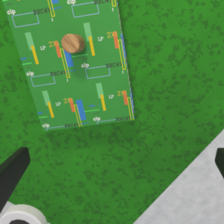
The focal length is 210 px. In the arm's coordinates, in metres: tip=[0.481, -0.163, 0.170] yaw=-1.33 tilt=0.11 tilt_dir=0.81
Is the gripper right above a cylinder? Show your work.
Cylinder: pixel (72, 43)
Where the gripper would land: (133, 79)
Gap right in the image ≈ -0.074 m
Gap up in the image ≈ 0.053 m
Image right, in the arm's axes = (cos(yaw), sin(yaw)) = (cos(-1.33), sin(-1.33)) = (0.238, -0.971)
Image up, in the arm's axes = (-sin(yaw), cos(yaw)) = (0.971, 0.238)
Move = gap right × image right + gap up × image up = -0.074 × (0.238, -0.971) + 0.053 × (0.971, 0.238) = (0.034, 0.084) m
New position = tip + move = (0.481, -0.163) + (0.034, 0.084) = (0.515, -0.079) m
Length of the move = √(0.034² + 0.084²) = 0.091 m
Lined up (within 0.02 m)? 0.091 ≥ 0.02, so no
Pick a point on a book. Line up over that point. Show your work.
Book: pixel (79, 75)
Where the gripper would land: (133, 79)
Gap right in the image ≈ -0.078 m
Gap up in the image ≈ 0.010 m
Image right, in the arm's axes = (cos(yaw), sin(yaw)) = (cos(-1.33), sin(-1.33)) = (0.238, -0.971)
Image up, in the arm's axes = (-sin(yaw), cos(yaw)) = (0.971, 0.238)
Move = gap right × image right + gap up × image up = -0.078 × (0.238, -0.971) + 0.010 × (0.971, 0.238) = (-0.009, 0.078) m
New position = tip + move = (0.481, -0.163) + (-0.009, 0.078) = (0.472, -0.085) m
Length of the move = √((-0.009)² + 0.078²) = 0.079 m
Already lined up (within 0.02 m)? 0.079 ≥ 0.02, so no
